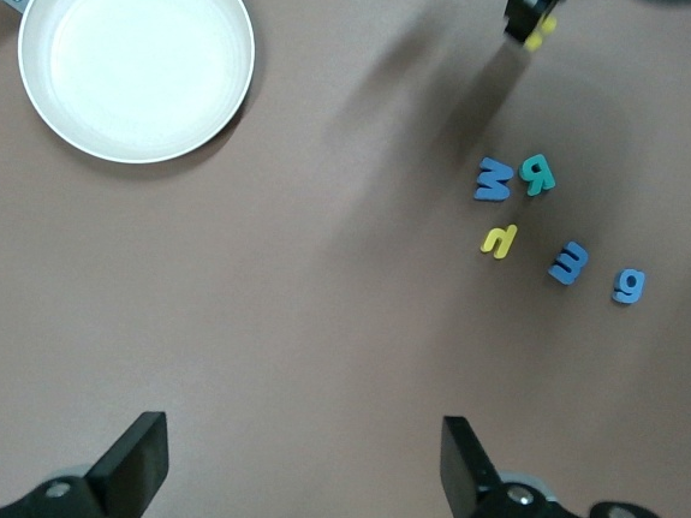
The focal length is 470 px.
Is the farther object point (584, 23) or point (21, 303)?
point (584, 23)

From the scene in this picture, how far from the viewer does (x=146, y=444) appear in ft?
0.432

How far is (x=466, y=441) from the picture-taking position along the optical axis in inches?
5.16

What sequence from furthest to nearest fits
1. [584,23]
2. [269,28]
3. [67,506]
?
1. [584,23]
2. [269,28]
3. [67,506]

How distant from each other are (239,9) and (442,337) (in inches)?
13.75

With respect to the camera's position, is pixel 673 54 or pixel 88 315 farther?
pixel 673 54

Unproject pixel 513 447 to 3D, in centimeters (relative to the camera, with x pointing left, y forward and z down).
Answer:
(-15.6, 43.2, 17.5)

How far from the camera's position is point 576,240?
45.1 cm

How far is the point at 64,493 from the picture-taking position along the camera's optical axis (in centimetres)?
10.0

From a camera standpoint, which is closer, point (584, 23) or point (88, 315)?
point (88, 315)

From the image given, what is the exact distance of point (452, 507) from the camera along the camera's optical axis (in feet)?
0.447

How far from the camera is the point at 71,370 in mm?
398

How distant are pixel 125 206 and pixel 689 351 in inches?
21.63

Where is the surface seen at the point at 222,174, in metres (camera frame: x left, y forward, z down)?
(0.112, 0.422, -0.077)

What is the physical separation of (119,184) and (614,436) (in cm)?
51.6

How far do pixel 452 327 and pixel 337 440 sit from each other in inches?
5.79

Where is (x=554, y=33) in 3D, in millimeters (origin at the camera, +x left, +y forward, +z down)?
(-206, 462, -222)

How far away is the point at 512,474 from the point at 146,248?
394 millimetres

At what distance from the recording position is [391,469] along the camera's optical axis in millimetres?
420

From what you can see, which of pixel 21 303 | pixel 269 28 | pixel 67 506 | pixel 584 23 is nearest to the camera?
pixel 67 506

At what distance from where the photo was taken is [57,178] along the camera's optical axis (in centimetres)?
40.8

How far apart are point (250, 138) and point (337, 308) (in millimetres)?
175

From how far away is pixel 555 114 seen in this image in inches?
17.98
